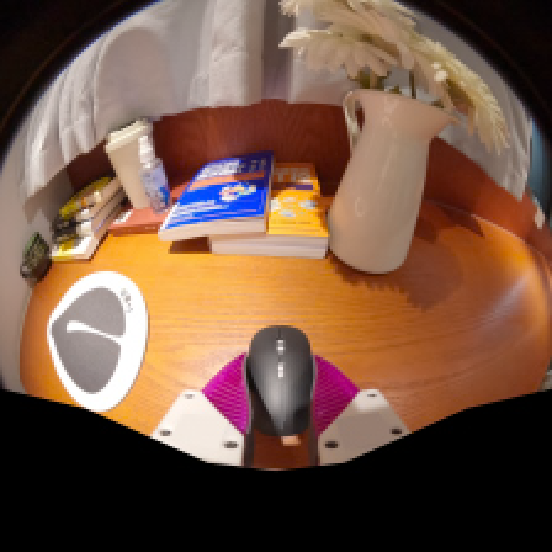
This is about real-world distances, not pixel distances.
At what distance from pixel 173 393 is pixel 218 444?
14.9 centimetres

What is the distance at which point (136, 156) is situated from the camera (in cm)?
24.5

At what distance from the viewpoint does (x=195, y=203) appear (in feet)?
0.900

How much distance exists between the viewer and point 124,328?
0.686 ft

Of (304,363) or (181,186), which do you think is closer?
(304,363)

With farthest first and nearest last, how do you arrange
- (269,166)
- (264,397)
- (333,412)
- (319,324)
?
(269,166), (319,324), (264,397), (333,412)

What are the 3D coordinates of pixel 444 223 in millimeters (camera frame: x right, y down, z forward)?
(362, -112, 345)

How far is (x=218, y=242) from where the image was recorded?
267 mm

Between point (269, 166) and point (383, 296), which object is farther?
point (269, 166)

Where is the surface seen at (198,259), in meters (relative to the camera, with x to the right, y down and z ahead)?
(-0.106, -0.021, 0.279)

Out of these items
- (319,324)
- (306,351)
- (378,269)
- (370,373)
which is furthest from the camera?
(378,269)

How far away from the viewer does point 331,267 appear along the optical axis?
26.9 cm

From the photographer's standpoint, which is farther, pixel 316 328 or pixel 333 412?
pixel 316 328

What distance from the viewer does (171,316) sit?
0.226m

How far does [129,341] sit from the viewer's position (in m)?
0.200

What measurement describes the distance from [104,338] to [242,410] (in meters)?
0.233

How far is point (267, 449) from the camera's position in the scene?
0.143 metres

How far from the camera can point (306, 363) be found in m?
0.127

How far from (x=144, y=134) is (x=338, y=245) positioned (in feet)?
1.110

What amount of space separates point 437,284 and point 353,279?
139mm

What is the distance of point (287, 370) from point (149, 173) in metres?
0.312

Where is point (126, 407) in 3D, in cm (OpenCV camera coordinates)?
(-16.2, 14.4, 15.3)

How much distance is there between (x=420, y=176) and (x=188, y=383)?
319 millimetres
